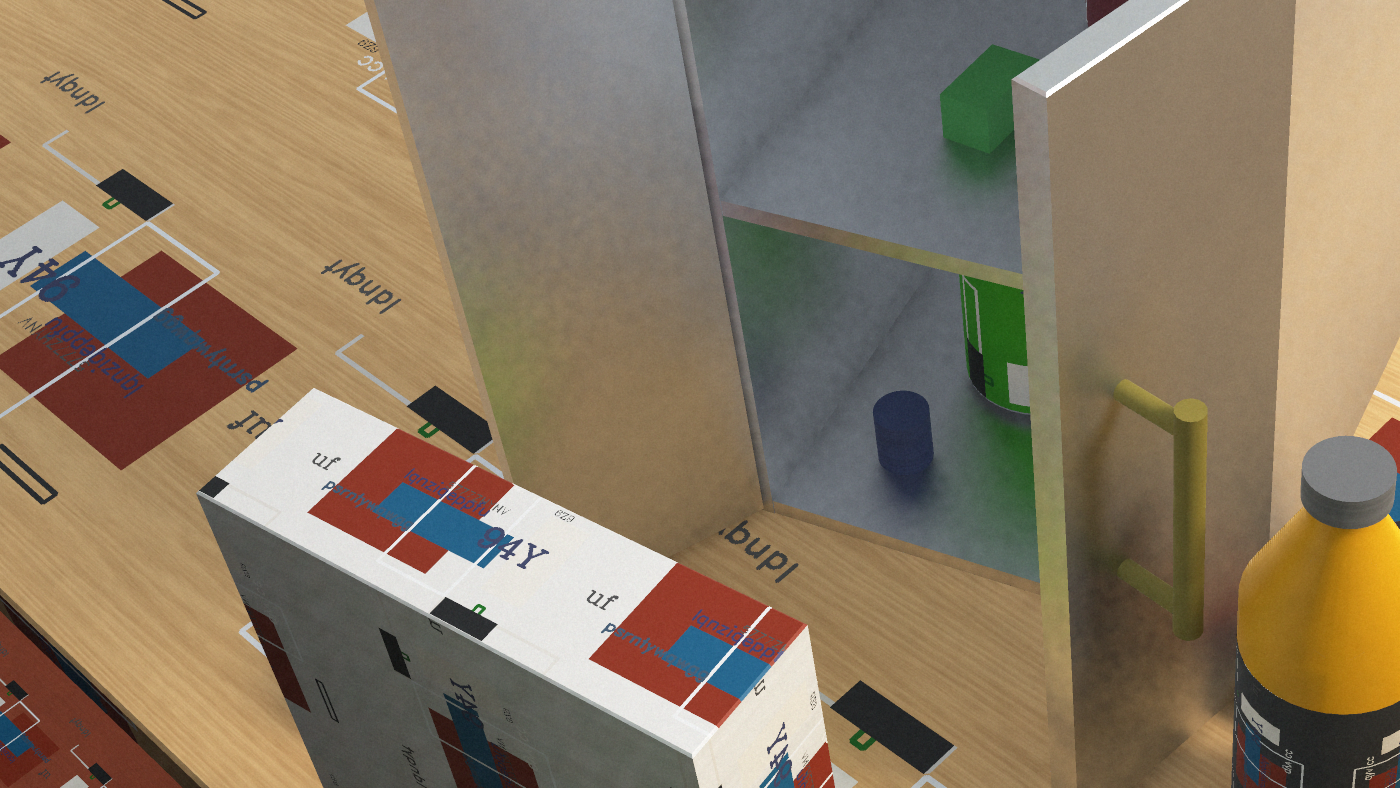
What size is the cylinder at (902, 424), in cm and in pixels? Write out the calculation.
Actual span ~ 3.9 cm
Edge pixels: (899, 391), (907, 474)
Span in the image = sqrt((907 - 899)**2 + (474 - 391)**2) = 83 px
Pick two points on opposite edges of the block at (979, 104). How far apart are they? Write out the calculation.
Actual span ~ 4.5 cm
Edge pixels: (965, 144), (1000, 47)
Span in the image = sqrt((1000 - 965)**2 + (144 - 47)**2) = 103 px
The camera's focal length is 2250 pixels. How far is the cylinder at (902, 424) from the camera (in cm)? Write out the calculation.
Distance = focal length * actual span / span in the image = 2250 * 3.9 / 83 = 105.7 cm
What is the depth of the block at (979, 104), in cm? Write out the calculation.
Distance = focal length * actual span / span in the image = 2250 * 4.5 / 103 = 98.3 cm
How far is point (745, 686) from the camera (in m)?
0.630
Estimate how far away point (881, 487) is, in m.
1.044
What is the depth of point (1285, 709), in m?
0.782
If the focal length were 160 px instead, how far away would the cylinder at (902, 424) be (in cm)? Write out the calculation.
Distance = focal length * actual span / span in the image = 160 * 3.9 / 83 = 7.5 cm
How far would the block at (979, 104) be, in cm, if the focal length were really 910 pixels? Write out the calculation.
Distance = focal length * actual span / span in the image = 910 * 4.5 / 103 = 39.8 cm
